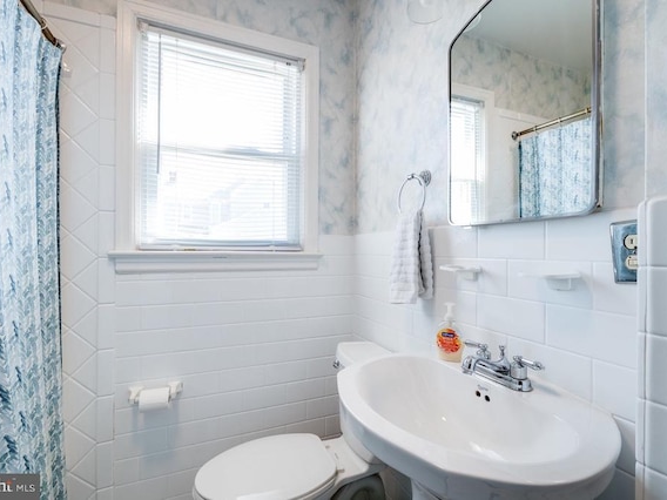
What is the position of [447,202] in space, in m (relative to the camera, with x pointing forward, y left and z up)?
(1.15, -0.40, 0.17)

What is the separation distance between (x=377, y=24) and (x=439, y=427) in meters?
1.72

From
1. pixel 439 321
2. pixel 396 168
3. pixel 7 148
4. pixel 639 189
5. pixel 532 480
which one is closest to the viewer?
pixel 532 480

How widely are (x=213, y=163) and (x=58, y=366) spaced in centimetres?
99

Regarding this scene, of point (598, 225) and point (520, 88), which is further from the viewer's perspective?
point (520, 88)

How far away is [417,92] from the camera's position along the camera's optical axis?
4.33 ft

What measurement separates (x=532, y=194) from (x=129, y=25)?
164cm

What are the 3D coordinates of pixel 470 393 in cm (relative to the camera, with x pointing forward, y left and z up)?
(89, -37, -39)

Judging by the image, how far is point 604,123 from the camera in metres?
0.73

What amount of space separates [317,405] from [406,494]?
56cm

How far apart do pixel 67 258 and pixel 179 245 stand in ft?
1.29

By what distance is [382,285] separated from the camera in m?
1.53

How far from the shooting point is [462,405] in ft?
2.98

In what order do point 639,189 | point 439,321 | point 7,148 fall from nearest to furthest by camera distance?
point 639,189
point 7,148
point 439,321

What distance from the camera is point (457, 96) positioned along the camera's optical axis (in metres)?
1.11

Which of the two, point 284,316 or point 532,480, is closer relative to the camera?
point 532,480

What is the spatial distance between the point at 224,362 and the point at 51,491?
2.18 ft

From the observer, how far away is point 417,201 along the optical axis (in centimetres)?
131

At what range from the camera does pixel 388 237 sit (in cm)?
148

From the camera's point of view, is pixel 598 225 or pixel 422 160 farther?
pixel 422 160

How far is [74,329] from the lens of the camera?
129 cm

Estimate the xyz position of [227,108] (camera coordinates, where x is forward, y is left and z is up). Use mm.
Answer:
(1560, 499, 665)

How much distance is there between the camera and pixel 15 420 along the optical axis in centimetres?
78
